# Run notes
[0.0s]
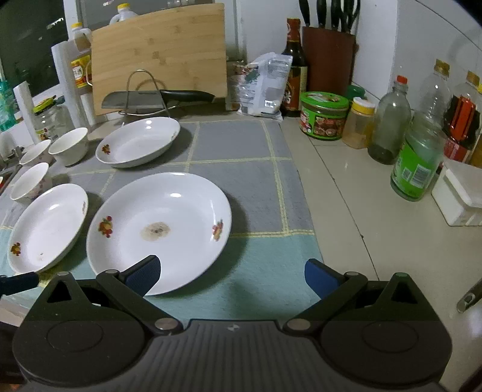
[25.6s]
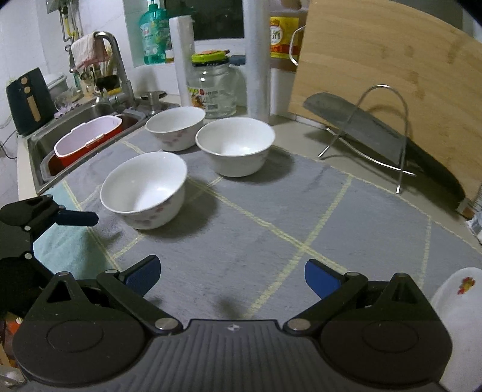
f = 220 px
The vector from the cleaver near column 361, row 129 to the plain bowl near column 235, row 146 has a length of 0.199 meters.
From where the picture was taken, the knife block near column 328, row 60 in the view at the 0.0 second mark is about 0.391 meters away.
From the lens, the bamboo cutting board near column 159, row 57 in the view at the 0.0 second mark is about 0.422 meters away.
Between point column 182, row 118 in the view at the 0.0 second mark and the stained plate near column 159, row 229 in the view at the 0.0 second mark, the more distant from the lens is point column 182, row 118 in the view at the 0.0 second mark.
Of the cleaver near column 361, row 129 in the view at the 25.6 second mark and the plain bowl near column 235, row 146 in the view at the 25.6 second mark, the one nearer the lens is the cleaver.
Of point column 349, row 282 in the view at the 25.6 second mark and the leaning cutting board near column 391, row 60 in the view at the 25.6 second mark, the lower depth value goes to point column 349, row 282 in the view at the 25.6 second mark.
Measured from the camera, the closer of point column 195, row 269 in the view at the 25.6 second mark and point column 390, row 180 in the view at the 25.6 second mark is point column 195, row 269 in the view at the 25.6 second mark.
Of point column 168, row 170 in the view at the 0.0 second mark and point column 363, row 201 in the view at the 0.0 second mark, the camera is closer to point column 363, row 201 in the view at the 0.0 second mark.
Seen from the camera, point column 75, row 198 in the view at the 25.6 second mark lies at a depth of 0.306 meters.
